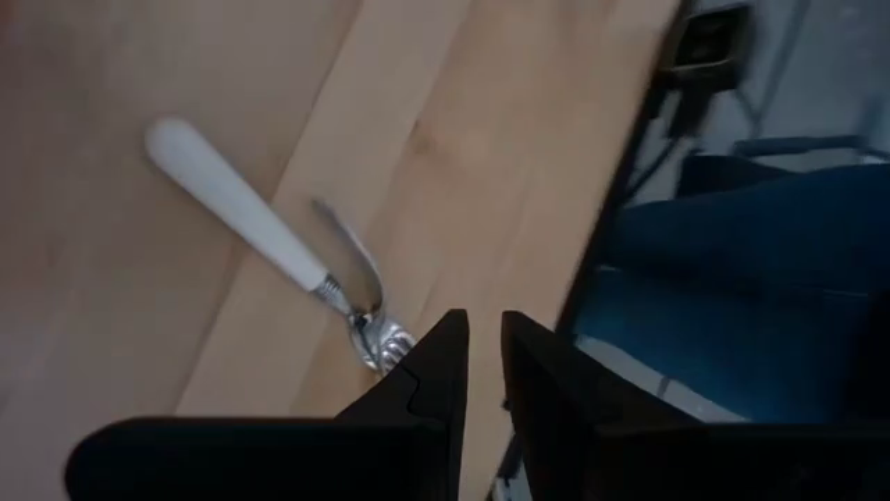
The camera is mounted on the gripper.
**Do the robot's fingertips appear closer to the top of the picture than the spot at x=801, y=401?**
yes

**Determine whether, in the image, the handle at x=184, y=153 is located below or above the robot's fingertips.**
above

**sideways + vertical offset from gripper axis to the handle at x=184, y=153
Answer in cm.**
left by 10.8, up by 3.4

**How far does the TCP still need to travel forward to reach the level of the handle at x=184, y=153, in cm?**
7.1

